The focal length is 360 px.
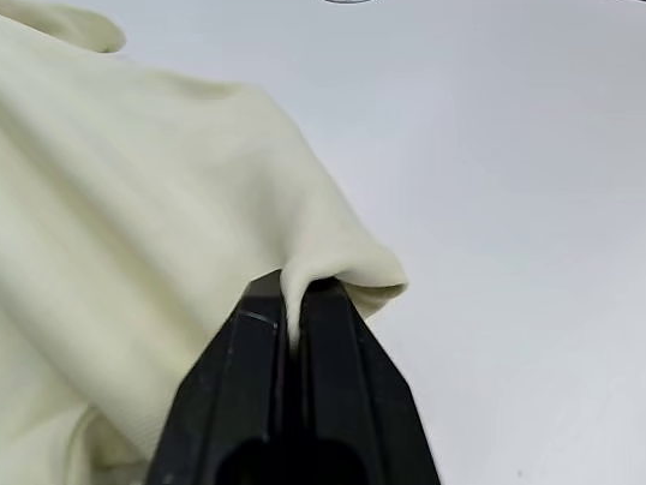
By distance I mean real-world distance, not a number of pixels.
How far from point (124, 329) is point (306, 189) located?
6.7cm

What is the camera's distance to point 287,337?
0.227ft

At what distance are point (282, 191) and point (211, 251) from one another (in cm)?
3.1

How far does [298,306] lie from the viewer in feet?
0.247

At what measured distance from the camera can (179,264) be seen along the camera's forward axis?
0.342ft

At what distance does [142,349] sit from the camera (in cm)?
8.8

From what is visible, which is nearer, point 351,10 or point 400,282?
point 400,282

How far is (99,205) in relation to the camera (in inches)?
4.65

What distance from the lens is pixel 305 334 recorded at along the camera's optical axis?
0.221 ft

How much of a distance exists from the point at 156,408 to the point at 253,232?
0.056 m

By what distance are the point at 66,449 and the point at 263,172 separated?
9.6 centimetres

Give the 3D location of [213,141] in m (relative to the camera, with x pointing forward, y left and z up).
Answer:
(0.147, 0.045, 0.041)

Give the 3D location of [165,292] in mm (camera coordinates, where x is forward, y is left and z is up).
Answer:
(99, 44, -14)

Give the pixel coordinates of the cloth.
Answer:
(329, 253)

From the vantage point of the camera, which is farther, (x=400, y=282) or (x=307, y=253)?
(x=400, y=282)

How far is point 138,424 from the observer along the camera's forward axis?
80 mm

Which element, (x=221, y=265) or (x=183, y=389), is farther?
(x=221, y=265)

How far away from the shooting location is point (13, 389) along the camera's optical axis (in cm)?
9.1
